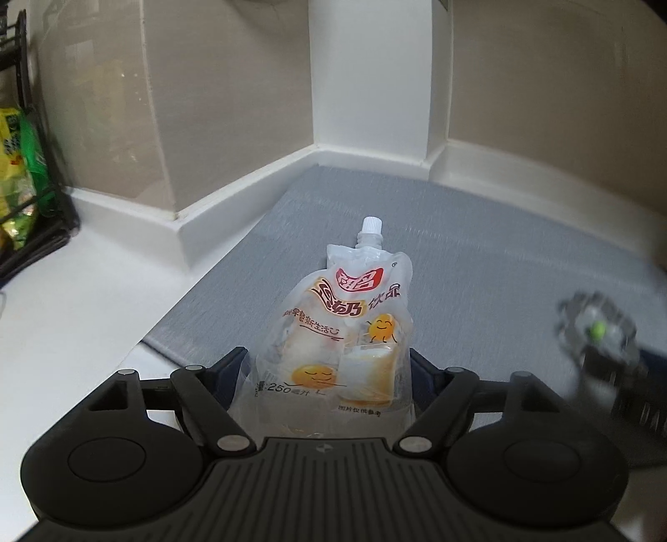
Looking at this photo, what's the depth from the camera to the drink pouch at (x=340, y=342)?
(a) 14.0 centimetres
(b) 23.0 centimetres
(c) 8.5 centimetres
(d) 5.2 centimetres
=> a
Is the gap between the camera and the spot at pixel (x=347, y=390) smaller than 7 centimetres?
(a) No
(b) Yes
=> a
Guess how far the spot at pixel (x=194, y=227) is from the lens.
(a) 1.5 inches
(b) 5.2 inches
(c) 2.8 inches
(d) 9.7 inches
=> d
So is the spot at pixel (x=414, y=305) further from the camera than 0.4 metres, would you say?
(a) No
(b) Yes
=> a
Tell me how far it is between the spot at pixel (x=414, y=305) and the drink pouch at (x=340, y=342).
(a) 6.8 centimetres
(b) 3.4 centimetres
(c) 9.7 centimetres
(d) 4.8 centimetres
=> c
